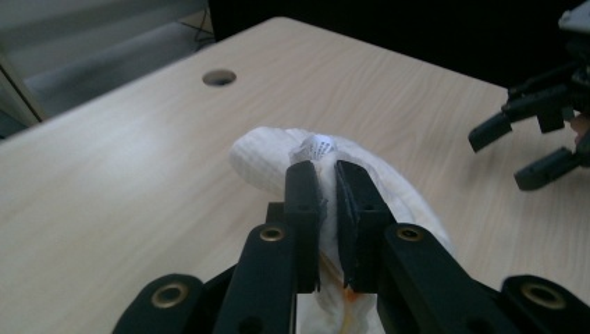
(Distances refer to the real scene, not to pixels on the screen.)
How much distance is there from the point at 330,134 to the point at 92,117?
11.51 inches

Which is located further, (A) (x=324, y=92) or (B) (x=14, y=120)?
(B) (x=14, y=120)

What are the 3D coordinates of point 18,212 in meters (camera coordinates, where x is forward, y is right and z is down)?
(0.274, -0.253, 0.041)

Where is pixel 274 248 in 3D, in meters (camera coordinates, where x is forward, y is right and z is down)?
(0.066, -0.004, 0.018)

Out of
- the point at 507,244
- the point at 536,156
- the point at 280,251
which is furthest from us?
the point at 536,156

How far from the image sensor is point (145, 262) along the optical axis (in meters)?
0.25

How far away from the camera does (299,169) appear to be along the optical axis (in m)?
0.11

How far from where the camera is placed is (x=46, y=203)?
281mm

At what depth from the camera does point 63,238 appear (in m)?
0.26

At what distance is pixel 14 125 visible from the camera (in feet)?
4.21

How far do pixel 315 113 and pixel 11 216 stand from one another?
32.6 centimetres

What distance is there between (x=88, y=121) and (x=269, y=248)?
1.285 ft

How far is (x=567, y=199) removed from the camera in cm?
30.6

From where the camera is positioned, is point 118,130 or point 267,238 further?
point 118,130

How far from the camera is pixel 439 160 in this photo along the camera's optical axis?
0.34m

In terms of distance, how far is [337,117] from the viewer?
38.5cm

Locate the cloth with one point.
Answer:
(265, 156)

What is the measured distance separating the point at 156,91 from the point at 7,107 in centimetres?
129.5
